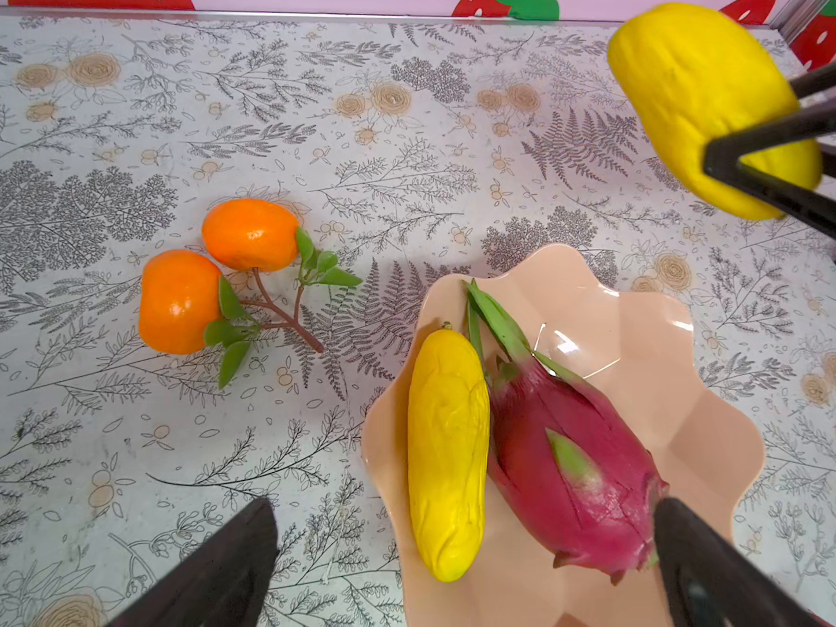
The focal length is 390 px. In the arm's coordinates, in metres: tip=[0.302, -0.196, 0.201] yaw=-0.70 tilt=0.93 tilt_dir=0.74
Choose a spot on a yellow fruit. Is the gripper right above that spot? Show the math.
Yellow fruit: pixel (448, 449)
Where the gripper would land: (426, 507)
Gap right in the image ≈ 0.009 m
Gap up in the image ≈ 0.025 m
Image right, in the arm's axes = (cos(yaw), sin(yaw)) = (cos(-0.70), sin(-0.70)) = (0.765, -0.644)
Image up, in the arm's axes = (-sin(yaw), cos(yaw)) = (0.644, 0.765)
Move = gap right · image right + gap up · image up = 0.009 · (0.765, -0.644) + 0.025 · (0.644, 0.765) = (0.023, 0.013) m
Target = tip + move = (0.302, -0.196) + (0.023, 0.013) = (0.325, -0.183) m
Length of the move = √(0.023² + 0.013²) = 0.026 m
Lined up (within 0.02 m)? 0.026 ≥ 0.02, so no
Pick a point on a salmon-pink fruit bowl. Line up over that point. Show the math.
Salmon-pink fruit bowl: pixel (681, 415)
Where the gripper would land: (426, 507)
Gap right in the image ≈ 0.183 m
Gap up in the image ≈ 0.052 m
Image right, in the arm's axes = (cos(yaw), sin(yaw)) = (cos(-0.70), sin(-0.70)) = (0.765, -0.644)
Image up, in the arm's axes = (-sin(yaw), cos(yaw)) = (0.644, 0.765)
Move = gap right · image right + gap up · image up = 0.183 · (0.765, -0.644) + 0.052 · (0.644, 0.765) = (0.173, -0.078) m
Target = tip + move = (0.302, -0.196) + (0.173, -0.078) = (0.475, -0.274) m
Length of the move = √(0.173² + (-0.078)²) = 0.190 m
Lined up before moving (within 0.02 m)? 0.190 ≥ 0.02, so no
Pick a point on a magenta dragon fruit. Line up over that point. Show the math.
Magenta dragon fruit: pixel (566, 462)
Where the gripper would land: (426, 507)
Gap right in the image ≈ 0.071 m
Gap up in the image ≈ 0.019 m
Image right, in the arm's axes = (cos(yaw), sin(yaw)) = (cos(-0.70), sin(-0.70)) = (0.765, -0.644)
Image up, in the arm's axes = (-sin(yaw), cos(yaw)) = (0.644, 0.765)
Move = gap right · image right + gap up · image up = 0.071 · (0.765, -0.644) + 0.019 · (0.644, 0.765) = (0.067, -0.031) m
Target = tip + move = (0.302, -0.196) + (0.067, -0.031) = (0.369, -0.227) m
Length of the move = √(0.067² + (-0.031)²) = 0.074 m
Lined up before moving (within 0.02 m)? 0.074 ≥ 0.02, so no
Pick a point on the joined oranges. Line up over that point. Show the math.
Joined oranges: pixel (211, 274)
Where the gripper would land: (426, 507)
Gap right in the image ≈ -0.140 m
Gap up in the image ≈ 0.126 m
Image right, in the arm's axes = (cos(yaw), sin(yaw)) = (cos(-0.70), sin(-0.70)) = (0.765, -0.644)
Image up, in the arm's axes = (-sin(yaw), cos(yaw)) = (0.644, 0.765)
Move = gap right · image right + gap up · image up = -0.140 · (0.765, -0.644) + 0.126 · (0.644, 0.765) = (-0.026, 0.187) m
Target = tip + move = (0.302, -0.196) + (-0.026, 0.187) = (0.276, -0.009) m
Length of the move = √((-0.026)² + 0.187²) = 0.189 m
Lined up before moving (within 0.02 m)? 0.189 ≥ 0.02, so no
